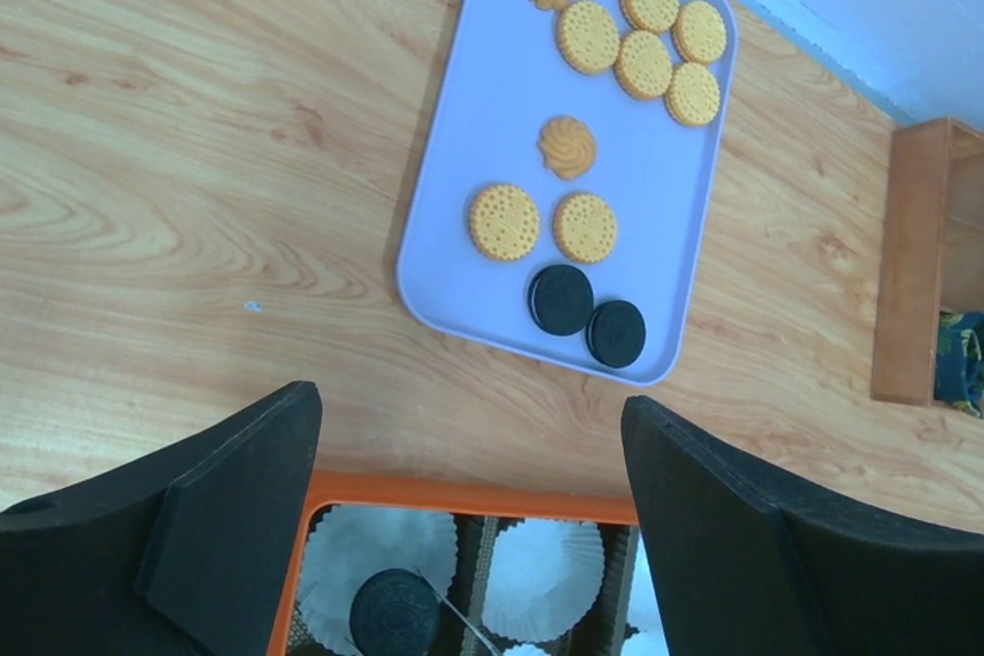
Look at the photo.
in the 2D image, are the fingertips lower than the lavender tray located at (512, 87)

Yes

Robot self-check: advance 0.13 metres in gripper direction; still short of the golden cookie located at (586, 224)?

Yes

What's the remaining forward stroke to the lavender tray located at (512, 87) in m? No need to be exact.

0.29 metres

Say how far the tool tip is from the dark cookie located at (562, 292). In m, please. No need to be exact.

0.25 metres

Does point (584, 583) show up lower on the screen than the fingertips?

Yes

